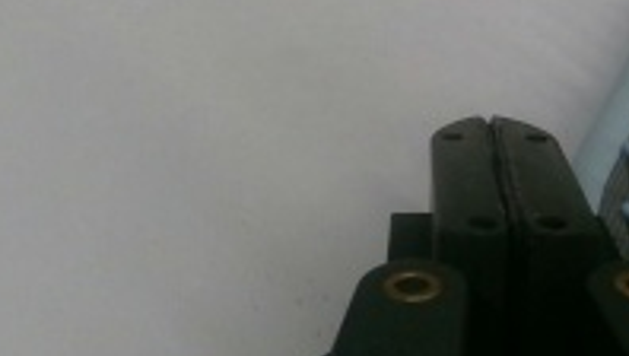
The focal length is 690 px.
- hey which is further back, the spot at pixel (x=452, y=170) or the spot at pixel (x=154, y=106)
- the spot at pixel (x=154, y=106)
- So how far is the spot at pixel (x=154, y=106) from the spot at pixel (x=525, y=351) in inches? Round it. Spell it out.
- three inches
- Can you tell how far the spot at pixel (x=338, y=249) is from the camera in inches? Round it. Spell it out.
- five inches
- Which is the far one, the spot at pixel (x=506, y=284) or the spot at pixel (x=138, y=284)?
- the spot at pixel (x=138, y=284)
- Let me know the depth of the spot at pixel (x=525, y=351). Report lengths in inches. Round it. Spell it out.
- three inches
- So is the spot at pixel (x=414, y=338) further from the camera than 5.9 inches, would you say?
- no
